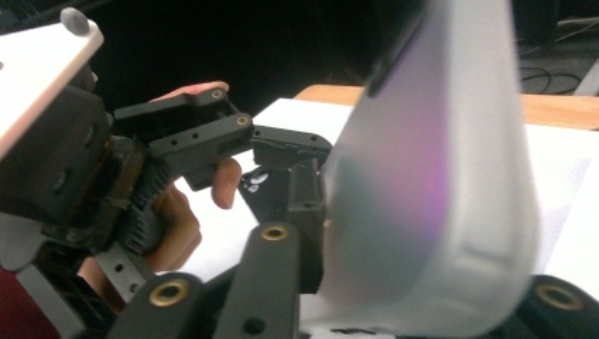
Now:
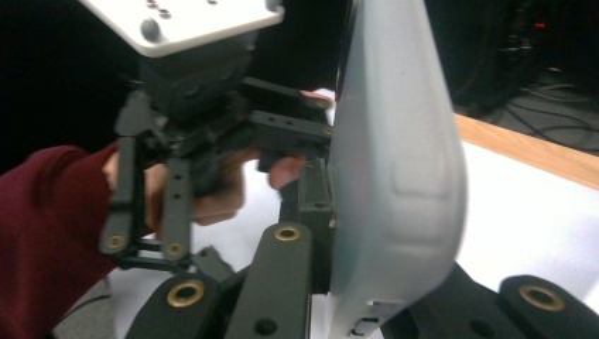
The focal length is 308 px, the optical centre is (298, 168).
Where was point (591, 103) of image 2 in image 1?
[544, 51]
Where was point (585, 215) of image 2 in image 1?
[554, 154]
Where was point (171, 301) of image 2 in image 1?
on the gripper
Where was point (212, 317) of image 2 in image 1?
on the gripper
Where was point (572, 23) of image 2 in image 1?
out of view
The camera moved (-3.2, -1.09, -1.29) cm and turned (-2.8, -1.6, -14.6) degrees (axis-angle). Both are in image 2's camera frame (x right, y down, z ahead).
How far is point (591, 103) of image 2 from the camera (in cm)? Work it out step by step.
In image 1: (544, 51)
Lens distortion: small
With the camera's turn undone = (544, 51) rotated by (2.8, 1.6, 14.6) degrees = (587, 101)
Disparity in x = 587 - 591 = -4 px, too small to triangulate
Depth by eye ≈ 152.6 cm
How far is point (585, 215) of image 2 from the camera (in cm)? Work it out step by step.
In image 1: (554, 154)
Lens distortion: small
With the camera's turn undone = (554, 154) rotated by (2.8, 1.6, 14.6) degrees = (565, 206)
Disparity in x = 565 - 585 = -20 px
Pixels from centre = 565 - 298 = 267 px
Depth = (focal length * move right - pixels from centre * move ahead) / disparity = (308 * (-3.2) - 267 * (-1.29)) / (-20) = (-985.6 - (-344.43)) / (-20) = -641.17 / (-20) = 32.1 cm
